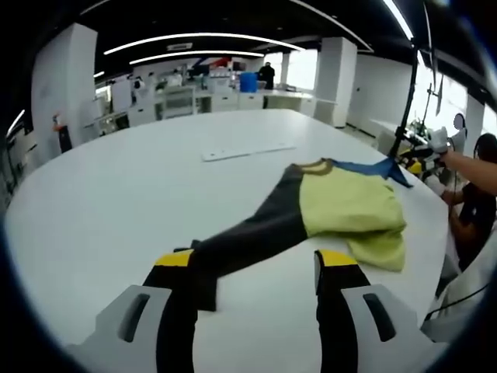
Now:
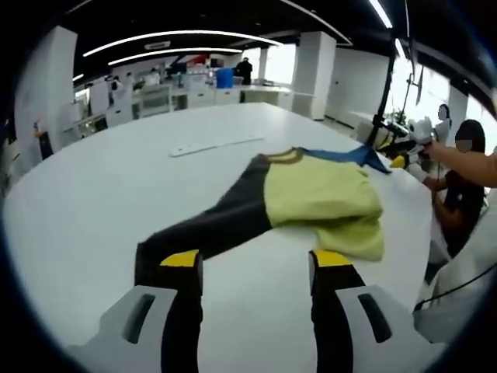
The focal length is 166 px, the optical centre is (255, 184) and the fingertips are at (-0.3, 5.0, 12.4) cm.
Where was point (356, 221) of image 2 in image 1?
[382, 234]
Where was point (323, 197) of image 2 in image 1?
[354, 211]
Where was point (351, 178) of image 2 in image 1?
[378, 192]
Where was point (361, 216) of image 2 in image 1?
[387, 230]
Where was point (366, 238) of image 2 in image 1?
[389, 251]
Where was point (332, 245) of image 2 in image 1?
[361, 256]
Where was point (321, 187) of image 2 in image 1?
[351, 200]
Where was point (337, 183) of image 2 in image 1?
[366, 196]
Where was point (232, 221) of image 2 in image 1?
[274, 232]
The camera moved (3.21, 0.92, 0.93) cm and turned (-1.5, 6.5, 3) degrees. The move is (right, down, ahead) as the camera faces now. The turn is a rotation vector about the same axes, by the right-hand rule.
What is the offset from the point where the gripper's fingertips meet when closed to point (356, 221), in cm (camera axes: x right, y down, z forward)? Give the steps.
In image 1: (382, 234)
Lens distortion: too large to triangulate
Depth ≈ 21.9 cm
Right of the camera ≈ 15.8 cm
Down from the camera ≈ 5.6 cm
From the fingertips = (right, down, depth) - fingertips = (15.8, 5.6, 21.9) - (-0.3, 5.0, 12.4) = (16.1, 0.6, 9.5) cm
Between the fingers? no
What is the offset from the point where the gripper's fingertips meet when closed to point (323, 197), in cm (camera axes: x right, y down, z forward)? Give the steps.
In image 1: (354, 211)
Lens distortion: too large to triangulate
Depth ≈ 24.4 cm
Right of the camera ≈ 10.7 cm
Down from the camera ≈ 2.0 cm
From the fingertips = (right, down, depth) - fingertips = (10.7, 2.0, 24.4) - (-0.3, 5.0, 12.4) = (11.0, -3.0, 12.0) cm
Between the fingers? no
